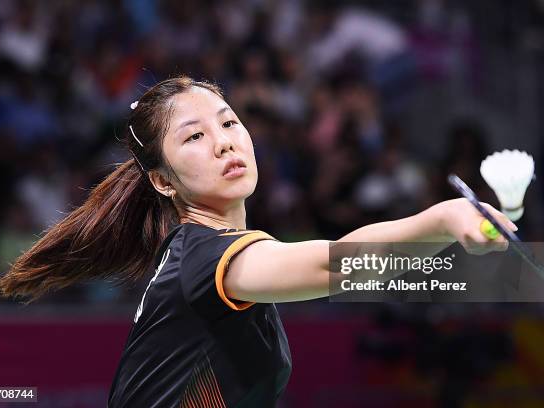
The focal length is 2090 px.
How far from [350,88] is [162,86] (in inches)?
369

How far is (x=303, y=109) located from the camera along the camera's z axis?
15234mm

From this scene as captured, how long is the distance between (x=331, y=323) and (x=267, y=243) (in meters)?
7.08

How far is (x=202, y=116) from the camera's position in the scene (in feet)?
18.2

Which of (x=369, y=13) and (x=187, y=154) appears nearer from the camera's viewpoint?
(x=187, y=154)

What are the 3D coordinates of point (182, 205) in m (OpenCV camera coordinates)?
(-0.25, 0.00, 5.77)

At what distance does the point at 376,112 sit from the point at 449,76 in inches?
54.1

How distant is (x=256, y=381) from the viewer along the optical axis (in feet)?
17.3

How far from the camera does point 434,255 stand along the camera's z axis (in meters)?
4.73

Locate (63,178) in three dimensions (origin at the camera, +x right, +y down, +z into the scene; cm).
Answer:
(-138, -17, 1381)

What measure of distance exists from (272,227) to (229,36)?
227cm

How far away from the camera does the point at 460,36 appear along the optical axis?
54.8 feet

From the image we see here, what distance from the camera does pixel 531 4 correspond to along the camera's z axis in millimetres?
17232

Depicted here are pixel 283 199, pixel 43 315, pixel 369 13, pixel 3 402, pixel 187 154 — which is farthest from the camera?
pixel 369 13

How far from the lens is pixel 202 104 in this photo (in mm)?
5645

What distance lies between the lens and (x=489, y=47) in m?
17.1

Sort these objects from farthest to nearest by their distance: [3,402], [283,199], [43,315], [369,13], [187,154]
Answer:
[369,13]
[283,199]
[43,315]
[3,402]
[187,154]

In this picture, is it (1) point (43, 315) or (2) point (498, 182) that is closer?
(2) point (498, 182)

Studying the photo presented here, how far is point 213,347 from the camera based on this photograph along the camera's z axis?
16.8ft

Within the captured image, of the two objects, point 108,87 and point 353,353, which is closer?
point 353,353

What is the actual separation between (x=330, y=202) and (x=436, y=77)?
2.73 meters

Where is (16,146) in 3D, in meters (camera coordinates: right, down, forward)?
(-1.71, -0.38, 14.00)

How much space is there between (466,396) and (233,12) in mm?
5330
